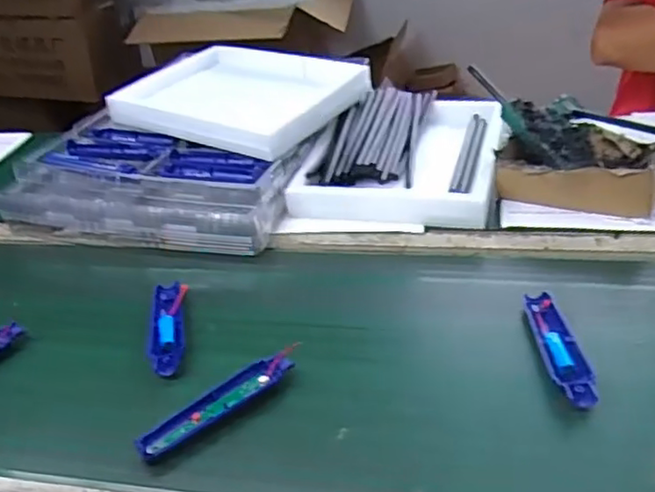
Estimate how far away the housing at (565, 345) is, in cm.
66.2
